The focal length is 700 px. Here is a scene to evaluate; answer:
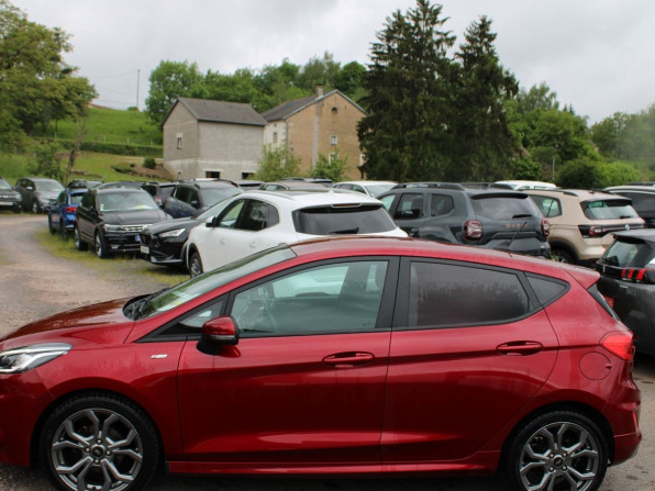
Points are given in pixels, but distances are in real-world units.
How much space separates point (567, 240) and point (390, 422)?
10.5 m

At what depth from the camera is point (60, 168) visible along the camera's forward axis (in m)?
46.6

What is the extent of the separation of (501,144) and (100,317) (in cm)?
4702

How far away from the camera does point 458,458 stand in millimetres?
4316

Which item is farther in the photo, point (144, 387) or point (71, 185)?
point (71, 185)

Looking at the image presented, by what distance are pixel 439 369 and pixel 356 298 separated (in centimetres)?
66

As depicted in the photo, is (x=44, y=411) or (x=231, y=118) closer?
(x=44, y=411)

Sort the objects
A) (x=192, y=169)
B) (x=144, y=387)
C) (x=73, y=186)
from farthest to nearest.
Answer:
(x=192, y=169) > (x=73, y=186) > (x=144, y=387)

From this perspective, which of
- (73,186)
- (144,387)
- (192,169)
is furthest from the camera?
(192,169)

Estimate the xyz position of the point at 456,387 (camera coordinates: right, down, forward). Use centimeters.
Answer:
(77, 85, 421)

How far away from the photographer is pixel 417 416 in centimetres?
421

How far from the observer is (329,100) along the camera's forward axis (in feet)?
208

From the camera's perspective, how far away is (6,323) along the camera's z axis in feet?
30.1

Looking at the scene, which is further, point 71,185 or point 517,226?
point 71,185

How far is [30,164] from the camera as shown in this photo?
46393 mm

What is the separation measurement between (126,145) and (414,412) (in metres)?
73.2

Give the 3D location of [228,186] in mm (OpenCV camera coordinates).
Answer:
(-2853, -1700, 20170)

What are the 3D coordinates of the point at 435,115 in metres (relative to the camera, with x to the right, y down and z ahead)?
(7.23, -8.66, 47.44)

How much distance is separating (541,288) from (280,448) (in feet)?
6.33

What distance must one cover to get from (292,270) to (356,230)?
16.5 feet

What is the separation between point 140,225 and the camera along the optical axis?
56.6 ft

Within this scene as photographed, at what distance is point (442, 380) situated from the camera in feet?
13.8

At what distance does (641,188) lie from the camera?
15699 millimetres
